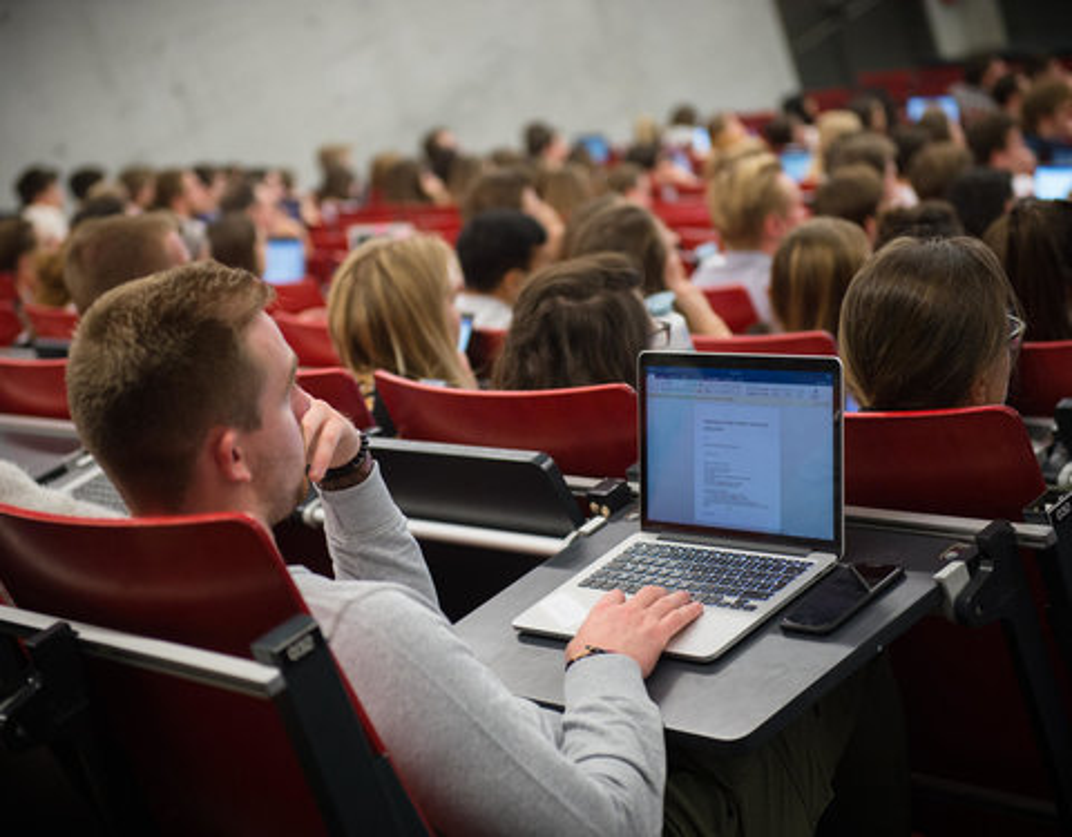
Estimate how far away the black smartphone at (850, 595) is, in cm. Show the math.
Edges: (794, 633), (885, 564)
Physical span parallel to the image plane ≈ 15.0 cm
Span in pixels = √((885 - 794)² + (633 - 564)²) = 114 px
Focal length ≈ 1280 px
Depth = focal length · physical span / span in pixels = 1280 · 15.0 / 114 = 168.4 cm
